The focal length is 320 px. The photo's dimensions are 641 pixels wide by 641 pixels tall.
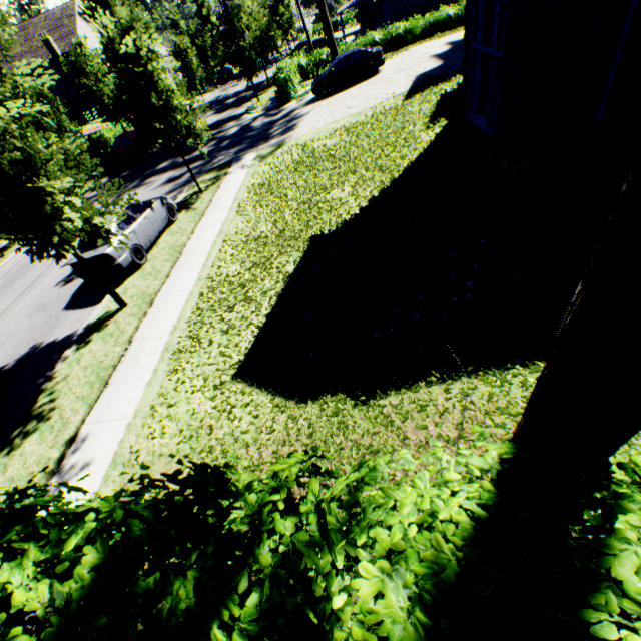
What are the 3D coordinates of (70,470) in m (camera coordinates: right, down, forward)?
(-4.64, 2.78, 5.95)

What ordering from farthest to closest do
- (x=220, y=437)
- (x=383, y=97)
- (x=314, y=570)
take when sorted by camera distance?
(x=383, y=97) > (x=220, y=437) > (x=314, y=570)

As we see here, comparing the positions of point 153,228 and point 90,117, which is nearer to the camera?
point 153,228

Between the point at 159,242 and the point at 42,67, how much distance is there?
51.5 metres

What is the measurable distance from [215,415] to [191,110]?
13399 millimetres

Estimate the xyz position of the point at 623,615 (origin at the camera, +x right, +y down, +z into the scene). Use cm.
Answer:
(185, 180, 196)

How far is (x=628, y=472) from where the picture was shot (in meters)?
1.88

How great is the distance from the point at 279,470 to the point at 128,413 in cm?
587

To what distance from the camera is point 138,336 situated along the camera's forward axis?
8359mm

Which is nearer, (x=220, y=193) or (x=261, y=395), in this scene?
(x=261, y=395)

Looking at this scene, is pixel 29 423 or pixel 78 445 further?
pixel 29 423

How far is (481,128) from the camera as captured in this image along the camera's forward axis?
962 centimetres

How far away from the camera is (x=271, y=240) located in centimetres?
1012

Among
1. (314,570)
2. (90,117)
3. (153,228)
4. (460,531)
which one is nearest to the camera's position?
(460,531)

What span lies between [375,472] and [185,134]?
50.0 feet

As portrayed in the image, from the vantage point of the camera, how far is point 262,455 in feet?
17.0

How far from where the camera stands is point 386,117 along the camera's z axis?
47.0 feet

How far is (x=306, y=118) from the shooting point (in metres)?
19.1

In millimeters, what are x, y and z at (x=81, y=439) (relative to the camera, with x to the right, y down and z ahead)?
(-4778, 2374, 6410)

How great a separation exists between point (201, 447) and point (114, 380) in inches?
130

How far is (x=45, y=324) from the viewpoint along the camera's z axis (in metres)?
10.3

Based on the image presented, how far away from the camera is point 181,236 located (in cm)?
1209

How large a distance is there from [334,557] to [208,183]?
672 inches
